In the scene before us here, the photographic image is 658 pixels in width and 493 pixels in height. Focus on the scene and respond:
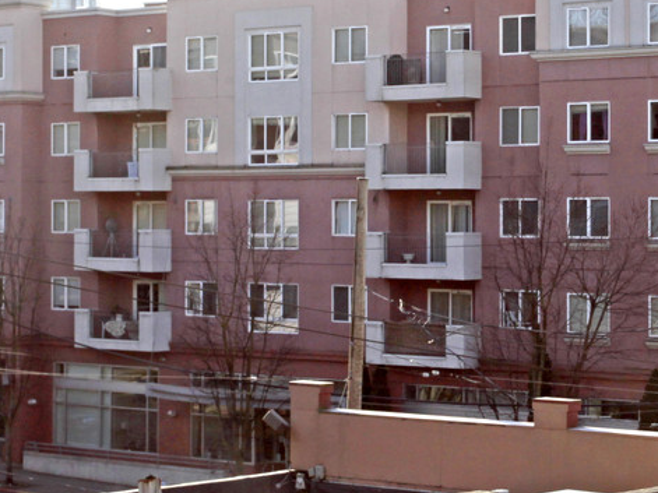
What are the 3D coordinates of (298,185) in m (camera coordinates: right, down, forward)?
(-1.08, -2.17, 55.95)

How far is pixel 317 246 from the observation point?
182ft

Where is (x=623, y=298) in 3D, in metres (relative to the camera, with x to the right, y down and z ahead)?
(9.04, 1.60, 48.22)

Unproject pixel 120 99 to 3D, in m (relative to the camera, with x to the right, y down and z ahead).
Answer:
(-7.71, -5.45, 59.09)

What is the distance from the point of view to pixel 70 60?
61863mm

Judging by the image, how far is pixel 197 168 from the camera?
191ft

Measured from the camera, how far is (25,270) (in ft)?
201

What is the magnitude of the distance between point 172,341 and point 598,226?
17.0 m

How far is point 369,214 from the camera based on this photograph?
54317 mm

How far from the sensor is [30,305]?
6167 centimetres

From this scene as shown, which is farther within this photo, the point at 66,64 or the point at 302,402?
the point at 66,64

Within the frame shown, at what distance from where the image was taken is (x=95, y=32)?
61.2 metres

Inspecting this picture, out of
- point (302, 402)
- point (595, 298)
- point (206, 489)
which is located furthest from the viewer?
point (595, 298)

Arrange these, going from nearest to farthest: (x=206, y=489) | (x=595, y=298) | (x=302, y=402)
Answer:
(x=206, y=489) < (x=302, y=402) < (x=595, y=298)

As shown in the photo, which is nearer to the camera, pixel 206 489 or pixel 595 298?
pixel 206 489

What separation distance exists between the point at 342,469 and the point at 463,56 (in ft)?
75.7

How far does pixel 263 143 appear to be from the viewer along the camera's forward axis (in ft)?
187

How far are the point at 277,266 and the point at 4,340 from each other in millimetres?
11826

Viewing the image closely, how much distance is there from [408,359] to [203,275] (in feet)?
30.8

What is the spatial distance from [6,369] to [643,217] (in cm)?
2482

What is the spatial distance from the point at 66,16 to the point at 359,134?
1432cm

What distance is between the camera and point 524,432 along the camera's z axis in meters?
30.0

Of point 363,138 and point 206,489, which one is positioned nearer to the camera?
point 206,489
